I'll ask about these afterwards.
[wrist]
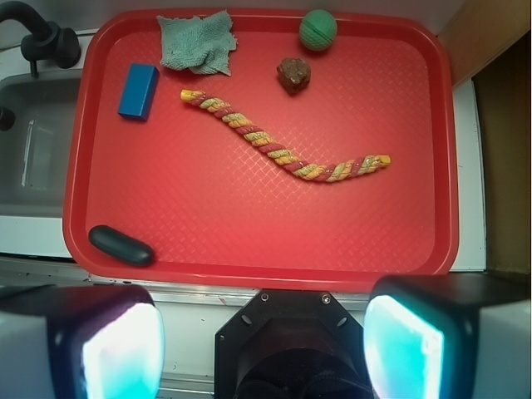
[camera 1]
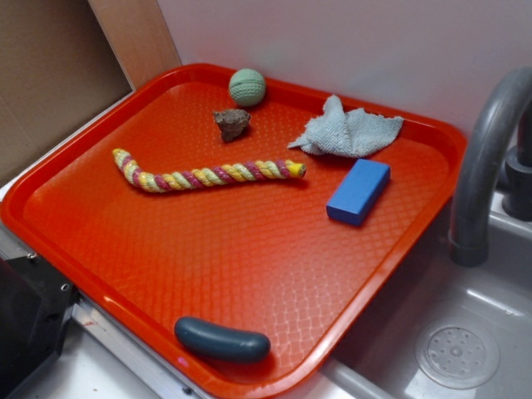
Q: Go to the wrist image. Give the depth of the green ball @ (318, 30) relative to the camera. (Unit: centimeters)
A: About 30.9 cm from the camera.
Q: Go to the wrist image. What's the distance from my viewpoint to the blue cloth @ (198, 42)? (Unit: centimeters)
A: Roughly 32.7 cm from the viewpoint.
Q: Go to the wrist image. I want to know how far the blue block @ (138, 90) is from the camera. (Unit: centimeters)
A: The depth is 32.5 cm.
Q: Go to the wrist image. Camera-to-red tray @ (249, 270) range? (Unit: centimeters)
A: Estimated at 31.1 cm.
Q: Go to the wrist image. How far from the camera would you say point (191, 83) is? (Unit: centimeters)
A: 33.6 cm.
